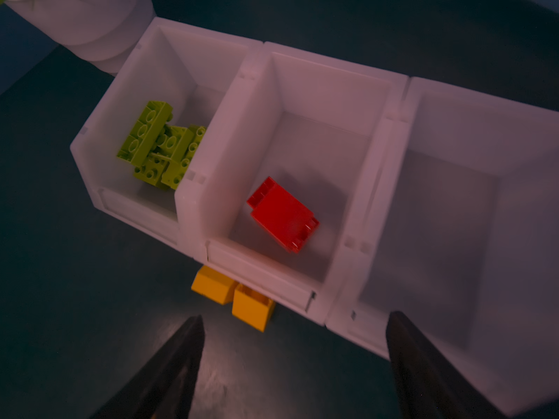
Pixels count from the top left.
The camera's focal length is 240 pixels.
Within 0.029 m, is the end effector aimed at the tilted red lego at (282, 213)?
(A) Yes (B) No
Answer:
A
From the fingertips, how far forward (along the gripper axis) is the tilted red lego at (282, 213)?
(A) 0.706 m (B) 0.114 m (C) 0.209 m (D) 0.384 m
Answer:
B
